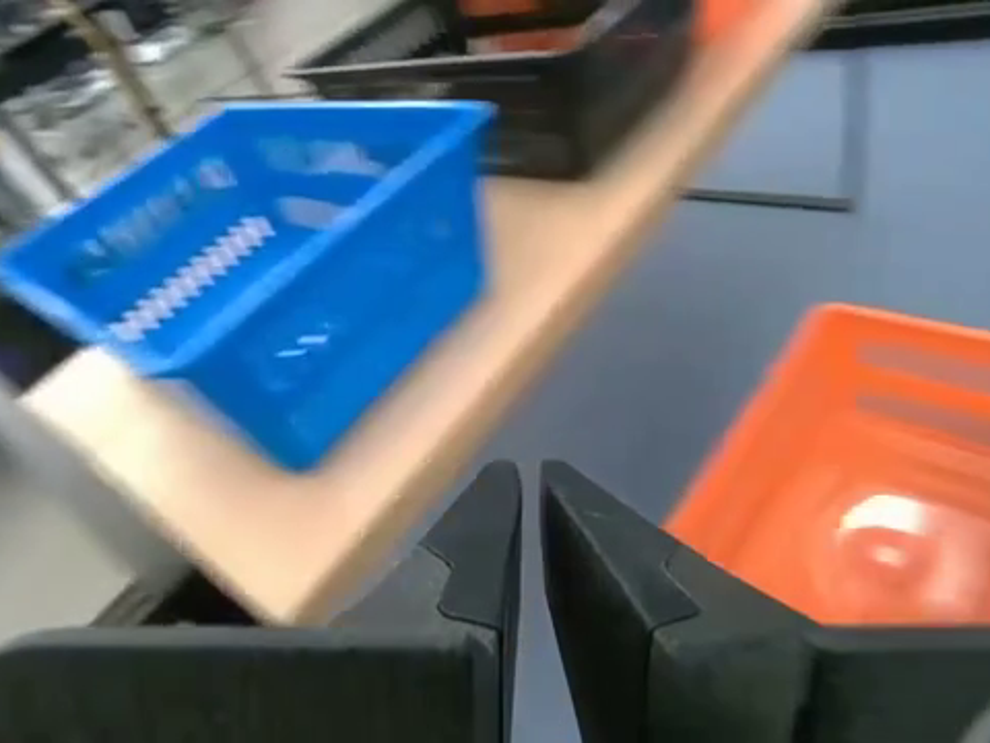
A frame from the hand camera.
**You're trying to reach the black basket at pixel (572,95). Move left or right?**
Right

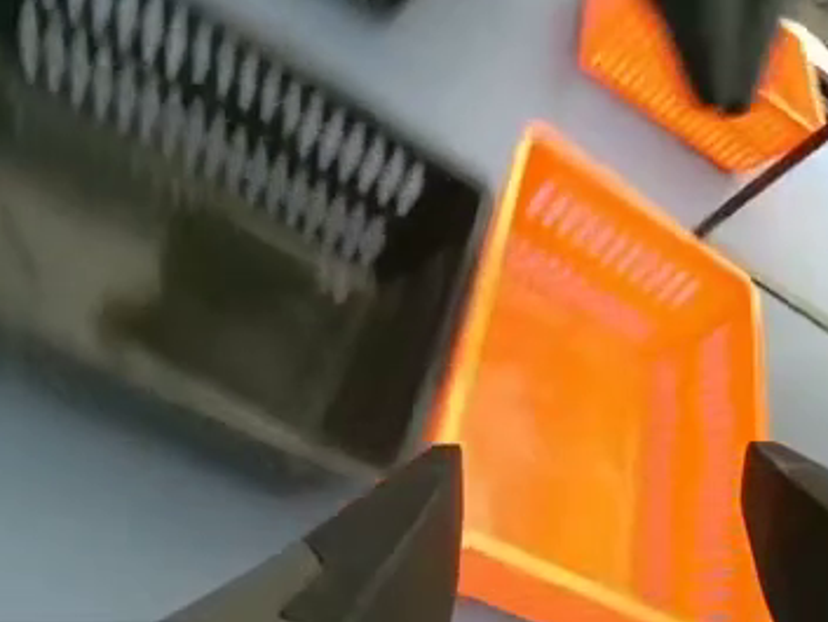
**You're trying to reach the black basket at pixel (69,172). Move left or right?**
Left

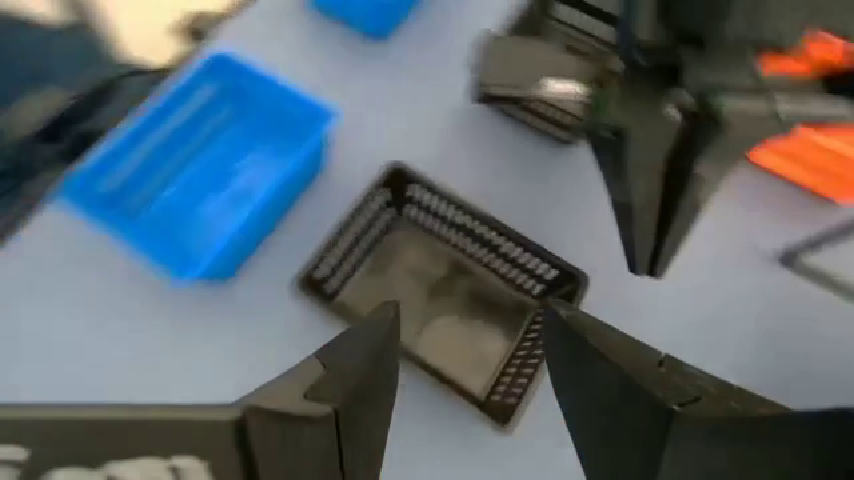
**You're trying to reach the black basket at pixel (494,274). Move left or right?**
Right

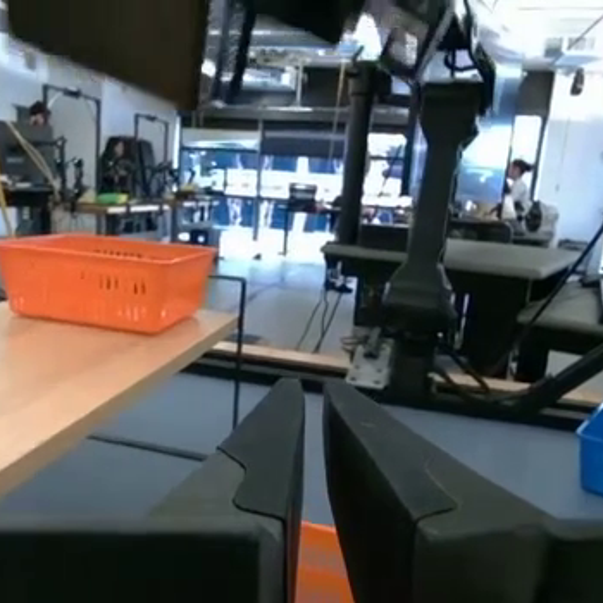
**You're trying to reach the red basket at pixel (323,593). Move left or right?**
Right

